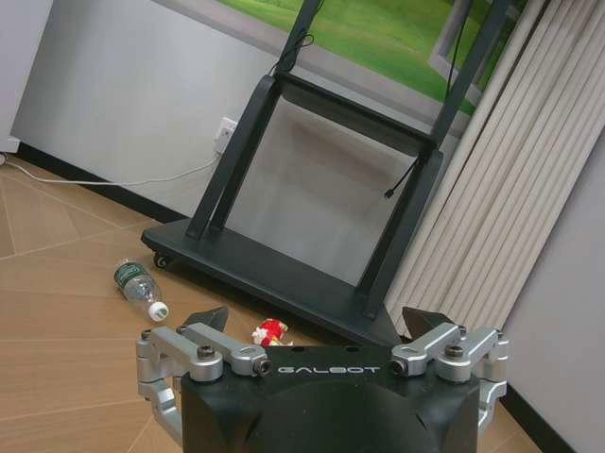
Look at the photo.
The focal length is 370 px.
Prompt: In this picture, how far from the camera is the spot at pixel (382, 81)? (in feet)
Response: Looks like 4.1 ft.

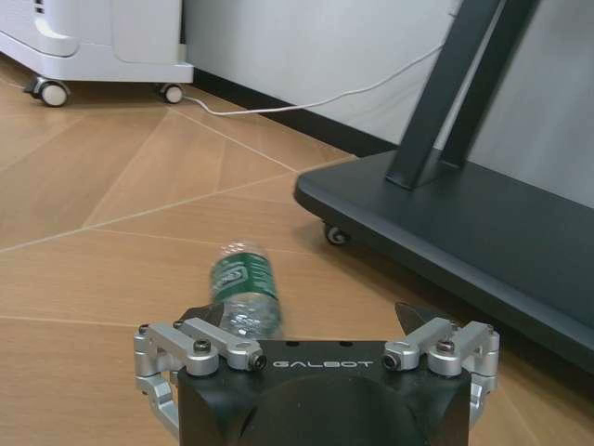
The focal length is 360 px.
Prompt: In this picture, how far from the camera is the spot at pixel (368, 273)? (in feet)
Response: Looks like 1.5 ft.

